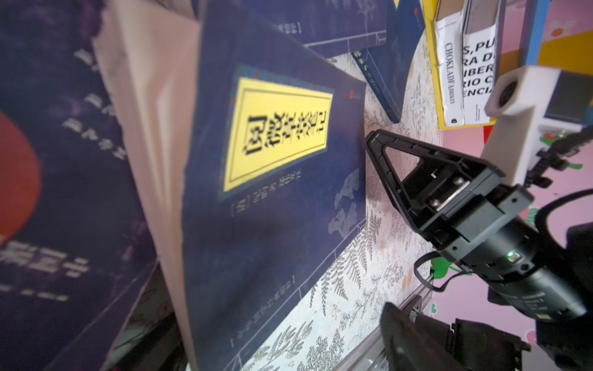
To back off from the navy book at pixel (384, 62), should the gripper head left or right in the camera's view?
left
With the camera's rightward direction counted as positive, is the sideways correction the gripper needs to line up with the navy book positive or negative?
positive
